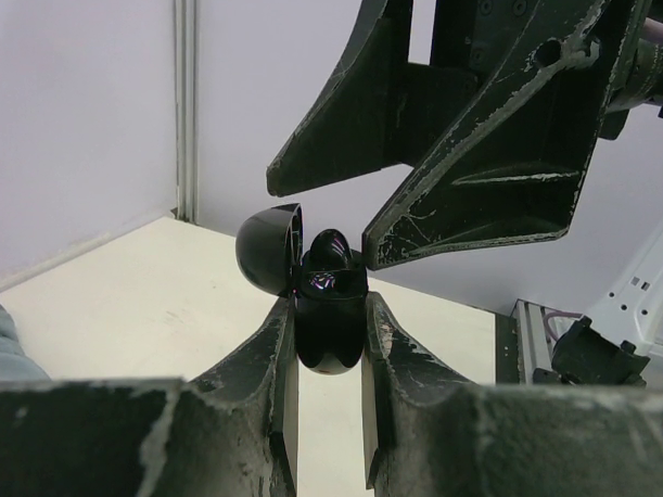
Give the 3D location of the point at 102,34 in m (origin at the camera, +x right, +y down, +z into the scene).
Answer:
(-0.355, -0.332, 0.652)

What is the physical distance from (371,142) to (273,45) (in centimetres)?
66.9

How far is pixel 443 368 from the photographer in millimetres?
84

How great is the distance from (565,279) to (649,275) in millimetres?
339

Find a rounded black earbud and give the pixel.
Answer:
(332, 250)

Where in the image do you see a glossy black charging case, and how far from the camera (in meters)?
[330, 342], 0.119 meters

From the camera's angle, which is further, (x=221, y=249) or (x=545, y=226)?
(x=221, y=249)

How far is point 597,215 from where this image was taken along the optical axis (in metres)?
0.705

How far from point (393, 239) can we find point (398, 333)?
0.035m

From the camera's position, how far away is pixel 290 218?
4.85 inches

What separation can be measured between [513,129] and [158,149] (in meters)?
0.839

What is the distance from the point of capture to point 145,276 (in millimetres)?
699

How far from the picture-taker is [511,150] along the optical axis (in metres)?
0.140

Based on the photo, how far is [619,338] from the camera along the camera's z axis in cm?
45.4

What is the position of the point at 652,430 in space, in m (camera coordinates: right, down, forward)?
(0.025, 0.014, 0.032)

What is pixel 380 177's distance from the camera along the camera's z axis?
2.624 feet

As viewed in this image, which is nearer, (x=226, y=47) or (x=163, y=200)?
(x=226, y=47)

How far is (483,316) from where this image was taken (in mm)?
741

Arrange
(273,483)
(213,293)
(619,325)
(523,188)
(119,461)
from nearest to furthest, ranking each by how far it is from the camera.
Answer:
(119,461)
(273,483)
(523,188)
(619,325)
(213,293)
